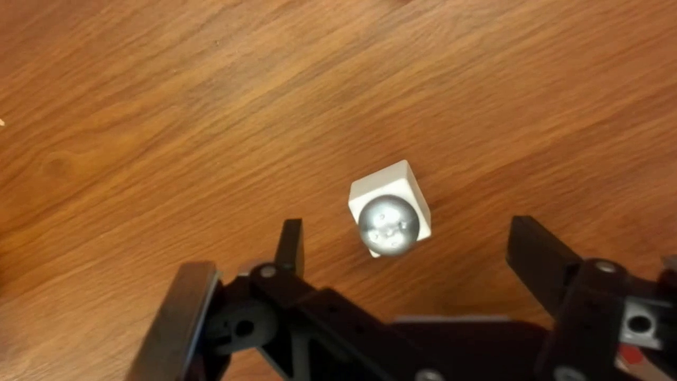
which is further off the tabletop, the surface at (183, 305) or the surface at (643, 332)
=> surface at (183, 305)
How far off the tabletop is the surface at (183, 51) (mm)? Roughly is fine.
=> 0
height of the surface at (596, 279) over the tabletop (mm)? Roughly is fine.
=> 133
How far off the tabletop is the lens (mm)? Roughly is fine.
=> 239
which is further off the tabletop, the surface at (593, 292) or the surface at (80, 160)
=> surface at (593, 292)
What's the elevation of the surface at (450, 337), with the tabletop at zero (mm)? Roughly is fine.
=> 154
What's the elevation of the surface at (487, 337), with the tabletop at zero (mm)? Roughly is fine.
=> 153
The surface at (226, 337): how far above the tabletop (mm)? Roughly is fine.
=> 148
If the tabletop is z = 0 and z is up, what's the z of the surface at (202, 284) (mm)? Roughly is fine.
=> 144
